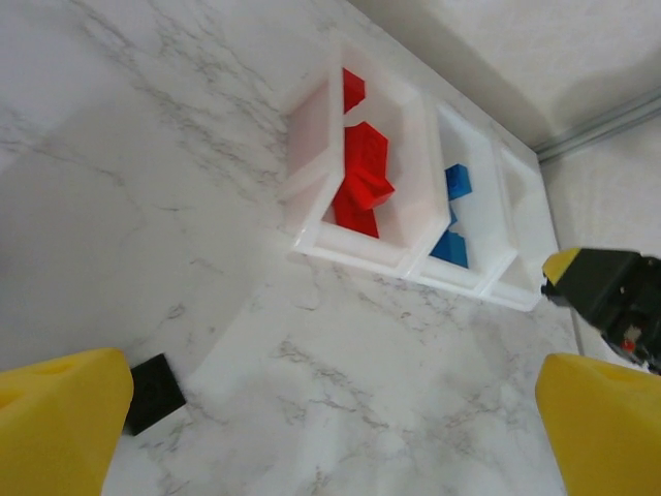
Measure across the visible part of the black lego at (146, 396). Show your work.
Physical size ≈ 3.1 cm
Endpoints: (132, 368), (159, 420)
Apparent size = √((159 - 132)² + (420 - 368)²) = 59 px
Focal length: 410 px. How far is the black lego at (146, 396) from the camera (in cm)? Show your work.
Depth = focal length × physical size / apparent size = 410 × 3.1 / 59 = 21.5 cm
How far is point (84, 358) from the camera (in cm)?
8.4
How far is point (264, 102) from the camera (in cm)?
36.6
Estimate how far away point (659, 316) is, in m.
0.257
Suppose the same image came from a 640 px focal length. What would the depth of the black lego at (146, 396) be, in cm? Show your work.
Depth = focal length × physical size / apparent size = 640 × 3.1 / 59 = 33.6 cm
